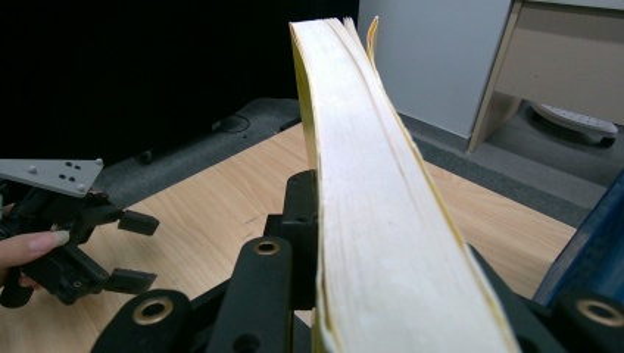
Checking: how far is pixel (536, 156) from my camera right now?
around 1514 mm
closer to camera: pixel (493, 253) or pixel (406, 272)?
pixel (406, 272)
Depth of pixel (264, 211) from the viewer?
around 445 mm
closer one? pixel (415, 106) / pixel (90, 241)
pixel (90, 241)
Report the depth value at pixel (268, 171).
around 517 mm
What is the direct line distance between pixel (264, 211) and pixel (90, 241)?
around 225 mm
